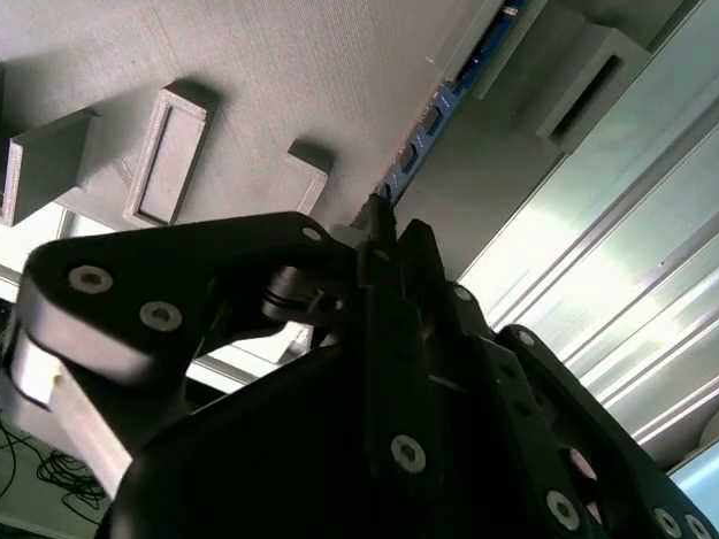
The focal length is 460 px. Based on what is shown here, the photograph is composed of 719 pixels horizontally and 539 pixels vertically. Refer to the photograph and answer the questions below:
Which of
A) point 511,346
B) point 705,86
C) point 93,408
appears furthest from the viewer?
point 705,86

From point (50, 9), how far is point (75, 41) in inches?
0.43

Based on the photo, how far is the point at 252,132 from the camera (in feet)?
0.562

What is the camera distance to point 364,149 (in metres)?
0.173

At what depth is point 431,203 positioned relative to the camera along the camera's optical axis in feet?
0.607

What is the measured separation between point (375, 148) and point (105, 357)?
0.425 feet

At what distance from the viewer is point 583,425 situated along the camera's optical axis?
9.5 cm

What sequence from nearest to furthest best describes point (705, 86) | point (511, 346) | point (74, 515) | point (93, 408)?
1. point (93, 408)
2. point (511, 346)
3. point (705, 86)
4. point (74, 515)

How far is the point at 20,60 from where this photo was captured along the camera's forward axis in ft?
0.527

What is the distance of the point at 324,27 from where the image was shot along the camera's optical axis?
0.493 ft

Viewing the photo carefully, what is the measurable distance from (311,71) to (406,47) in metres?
0.034

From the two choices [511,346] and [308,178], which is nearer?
[511,346]

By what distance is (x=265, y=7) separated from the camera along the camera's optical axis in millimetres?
148

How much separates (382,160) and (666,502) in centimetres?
13.5

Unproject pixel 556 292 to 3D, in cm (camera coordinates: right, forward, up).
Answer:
(9.2, 21.1, -1.1)

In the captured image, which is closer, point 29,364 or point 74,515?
point 29,364

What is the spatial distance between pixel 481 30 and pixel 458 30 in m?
0.013

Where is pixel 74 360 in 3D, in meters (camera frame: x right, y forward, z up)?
(-0.042, 0.067, -0.014)

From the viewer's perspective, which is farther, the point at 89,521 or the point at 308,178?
the point at 89,521

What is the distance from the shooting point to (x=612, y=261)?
201 millimetres

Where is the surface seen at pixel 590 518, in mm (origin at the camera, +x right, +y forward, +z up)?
(34, 66, -37)

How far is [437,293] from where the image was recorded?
11.6cm

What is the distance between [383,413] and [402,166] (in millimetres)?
106
